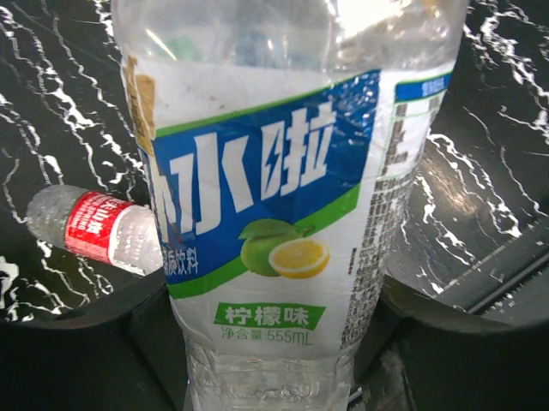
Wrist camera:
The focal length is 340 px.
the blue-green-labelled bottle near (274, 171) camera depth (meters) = 0.061
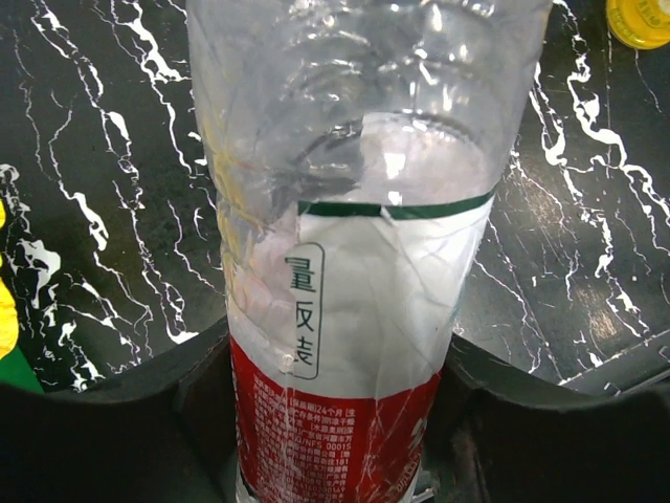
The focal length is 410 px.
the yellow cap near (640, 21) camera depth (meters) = 0.314
